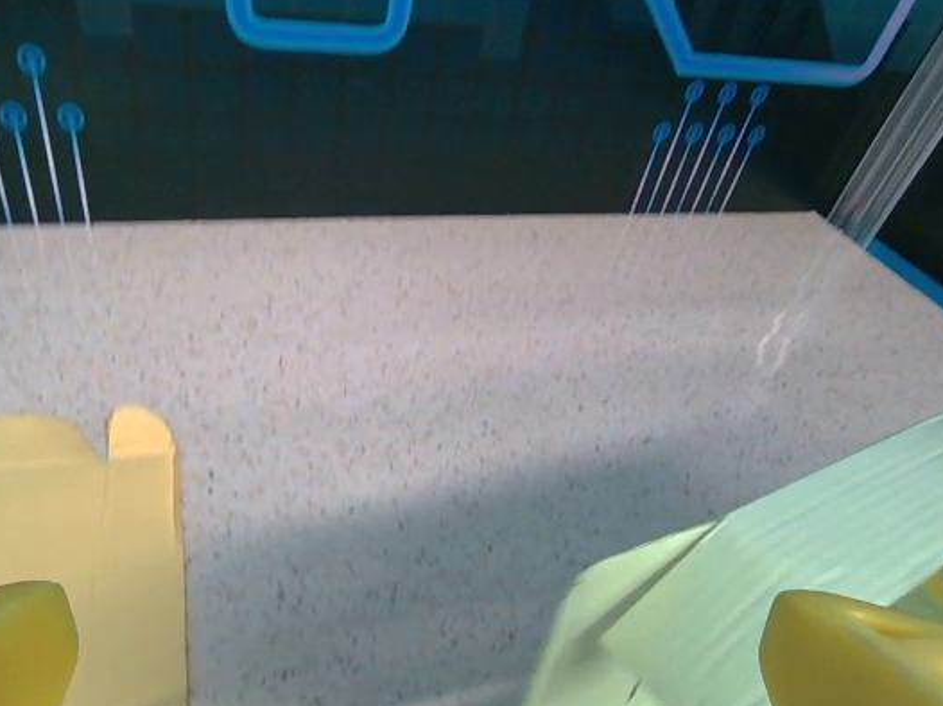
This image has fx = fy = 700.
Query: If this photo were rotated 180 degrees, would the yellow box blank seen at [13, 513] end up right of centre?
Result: yes
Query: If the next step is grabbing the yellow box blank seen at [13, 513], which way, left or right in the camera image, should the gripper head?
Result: left
